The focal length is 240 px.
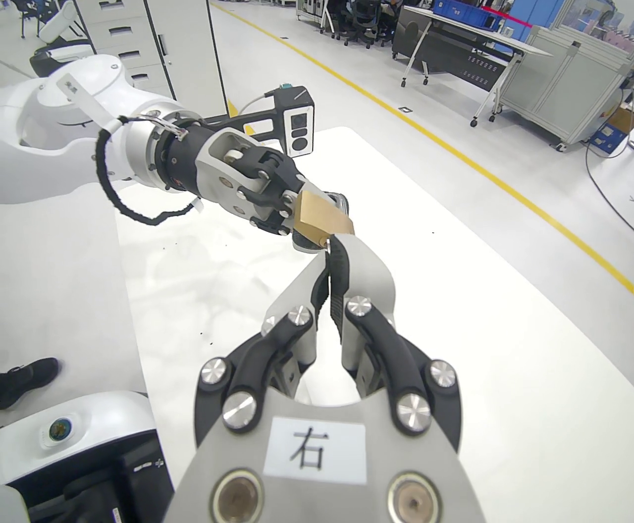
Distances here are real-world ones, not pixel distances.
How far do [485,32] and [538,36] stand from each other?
1.991ft

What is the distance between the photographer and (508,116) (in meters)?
2.487

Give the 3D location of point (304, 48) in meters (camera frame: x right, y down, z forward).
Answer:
(-0.231, -3.021, 3.395)

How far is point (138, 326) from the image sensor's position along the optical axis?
329mm

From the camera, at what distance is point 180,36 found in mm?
1408

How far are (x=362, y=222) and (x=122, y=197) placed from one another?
0.490m

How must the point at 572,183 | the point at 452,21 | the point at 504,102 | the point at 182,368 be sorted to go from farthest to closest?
the point at 504,102 > the point at 452,21 > the point at 572,183 > the point at 182,368

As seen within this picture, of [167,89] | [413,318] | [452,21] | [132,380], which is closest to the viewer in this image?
[413,318]

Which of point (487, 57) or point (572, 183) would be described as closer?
point (572, 183)

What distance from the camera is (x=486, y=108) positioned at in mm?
2517

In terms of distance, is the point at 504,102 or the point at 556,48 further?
the point at 504,102

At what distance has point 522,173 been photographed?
186.3 centimetres

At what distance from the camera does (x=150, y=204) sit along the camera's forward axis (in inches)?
17.70

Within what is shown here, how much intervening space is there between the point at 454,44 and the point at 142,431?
360.1cm

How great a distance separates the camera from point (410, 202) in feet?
1.627

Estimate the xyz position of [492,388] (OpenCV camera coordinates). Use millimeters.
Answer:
(229, 185, 298)

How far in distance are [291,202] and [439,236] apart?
1.183 ft

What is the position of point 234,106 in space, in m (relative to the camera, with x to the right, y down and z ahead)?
(-0.832, -1.382, 2.211)

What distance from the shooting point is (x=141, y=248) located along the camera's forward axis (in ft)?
1.313

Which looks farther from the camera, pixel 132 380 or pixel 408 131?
pixel 408 131

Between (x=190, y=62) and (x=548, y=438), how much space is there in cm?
235.6

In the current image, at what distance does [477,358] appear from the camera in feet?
1.052

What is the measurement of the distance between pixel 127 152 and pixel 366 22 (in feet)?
16.890
